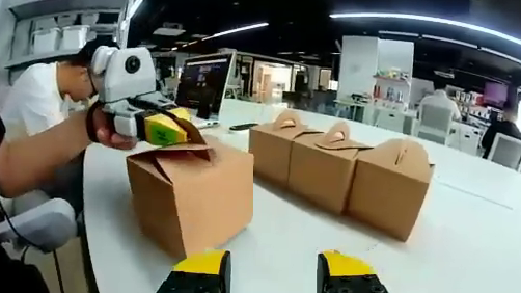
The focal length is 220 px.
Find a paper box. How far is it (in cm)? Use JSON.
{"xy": [271, 139], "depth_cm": 34.4}
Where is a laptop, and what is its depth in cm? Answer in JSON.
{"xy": [203, 79], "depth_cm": 78.1}
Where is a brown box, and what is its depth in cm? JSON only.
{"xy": [392, 170], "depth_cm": 22.5}
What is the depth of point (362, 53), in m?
4.25
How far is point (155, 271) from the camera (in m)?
0.16
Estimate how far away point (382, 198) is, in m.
0.24
